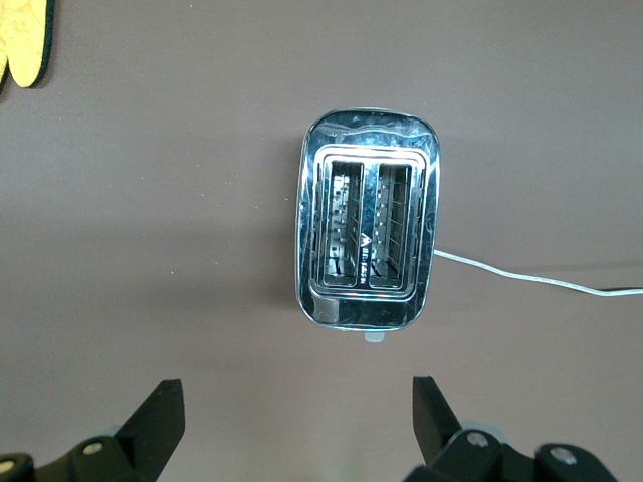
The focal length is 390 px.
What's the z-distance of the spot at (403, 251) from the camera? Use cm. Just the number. 43.7
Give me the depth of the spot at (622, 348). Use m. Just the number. 0.631
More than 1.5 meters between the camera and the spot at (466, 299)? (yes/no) no
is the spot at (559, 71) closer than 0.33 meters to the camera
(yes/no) no
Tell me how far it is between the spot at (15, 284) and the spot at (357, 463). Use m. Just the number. 0.641
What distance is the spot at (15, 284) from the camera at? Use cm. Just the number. 62.2
